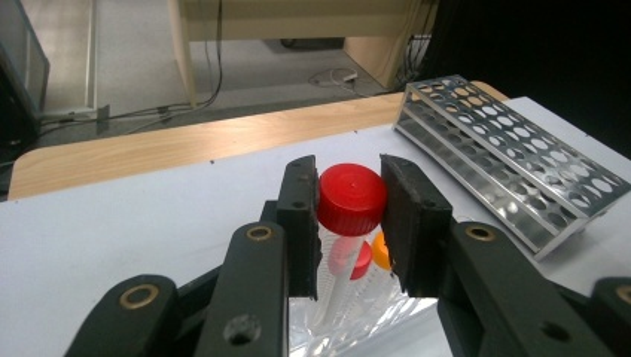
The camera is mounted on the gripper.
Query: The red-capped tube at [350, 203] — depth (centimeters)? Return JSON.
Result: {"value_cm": 9.5}
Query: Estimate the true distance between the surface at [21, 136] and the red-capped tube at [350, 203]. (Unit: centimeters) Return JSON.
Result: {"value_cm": 155.3}
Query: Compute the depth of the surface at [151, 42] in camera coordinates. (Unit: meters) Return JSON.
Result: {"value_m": 2.122}
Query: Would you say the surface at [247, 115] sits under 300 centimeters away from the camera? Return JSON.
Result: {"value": true}
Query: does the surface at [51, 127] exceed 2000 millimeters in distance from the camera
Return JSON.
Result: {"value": false}
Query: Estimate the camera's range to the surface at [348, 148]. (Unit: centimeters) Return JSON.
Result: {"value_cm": 42.7}
